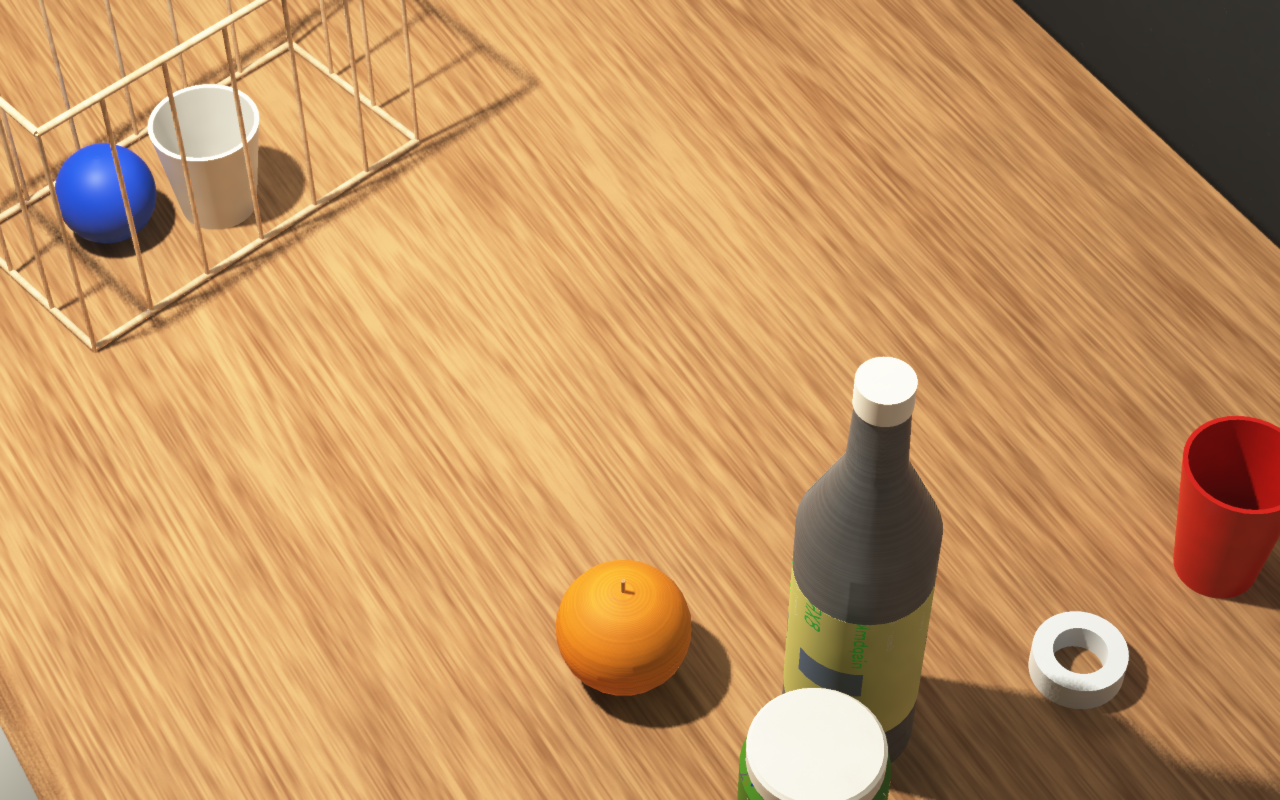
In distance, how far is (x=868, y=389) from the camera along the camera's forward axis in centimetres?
115.0

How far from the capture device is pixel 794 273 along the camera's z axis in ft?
5.276

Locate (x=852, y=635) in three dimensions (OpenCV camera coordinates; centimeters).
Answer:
(11.1, 12.3, 125.4)

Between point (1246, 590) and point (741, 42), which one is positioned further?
point (741, 42)

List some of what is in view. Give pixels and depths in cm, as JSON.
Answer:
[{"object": "ball", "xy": [101, 195], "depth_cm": 157.8}]

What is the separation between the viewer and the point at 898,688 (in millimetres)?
1303

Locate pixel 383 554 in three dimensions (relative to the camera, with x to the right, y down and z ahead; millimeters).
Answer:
(-156, 94, 1461)

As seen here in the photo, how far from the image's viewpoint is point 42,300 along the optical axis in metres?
1.587

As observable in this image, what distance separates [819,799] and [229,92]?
690 millimetres

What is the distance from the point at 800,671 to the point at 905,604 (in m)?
0.095

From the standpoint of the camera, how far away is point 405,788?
53.40 inches

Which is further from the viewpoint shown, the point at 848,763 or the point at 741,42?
the point at 741,42

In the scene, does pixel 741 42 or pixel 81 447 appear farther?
pixel 741 42

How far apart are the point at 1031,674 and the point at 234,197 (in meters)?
0.618

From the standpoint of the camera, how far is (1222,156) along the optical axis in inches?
76.25

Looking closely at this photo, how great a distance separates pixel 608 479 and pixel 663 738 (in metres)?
0.191

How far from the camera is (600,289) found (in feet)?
5.248

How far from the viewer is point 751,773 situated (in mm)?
1204
